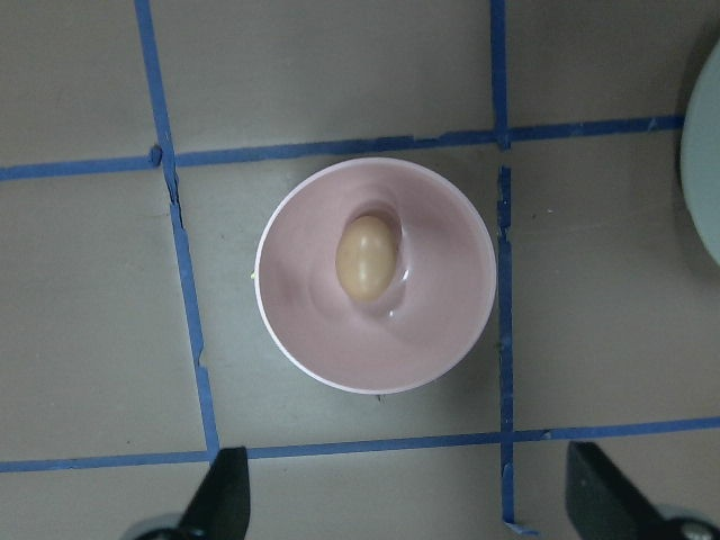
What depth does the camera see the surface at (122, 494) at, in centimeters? Roughly 43.8cm from the viewpoint.
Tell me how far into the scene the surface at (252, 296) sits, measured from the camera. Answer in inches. Roughly 15.6in from the viewpoint.
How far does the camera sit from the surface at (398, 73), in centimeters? Around 35.8cm.
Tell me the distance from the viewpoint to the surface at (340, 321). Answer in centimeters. The camera is 38.7cm from the surface at (340, 321).
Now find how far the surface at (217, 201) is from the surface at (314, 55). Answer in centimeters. Somewhere around 12.4cm.
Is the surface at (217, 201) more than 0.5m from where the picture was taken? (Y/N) N
